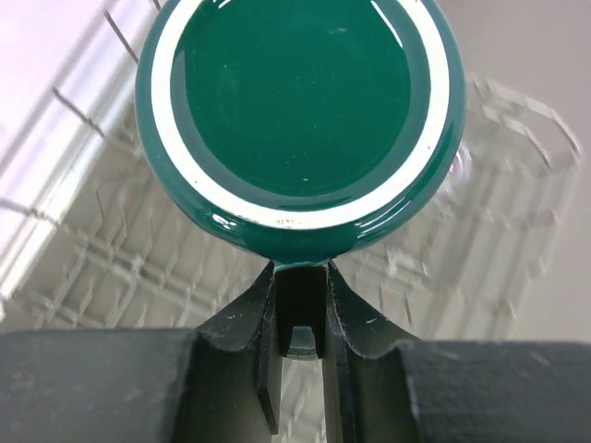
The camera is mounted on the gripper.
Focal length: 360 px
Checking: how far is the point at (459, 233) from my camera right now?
38.2 centimeters
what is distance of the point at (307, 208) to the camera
11.8 centimeters
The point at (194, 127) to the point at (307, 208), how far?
5.0 centimeters
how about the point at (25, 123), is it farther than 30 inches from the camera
no
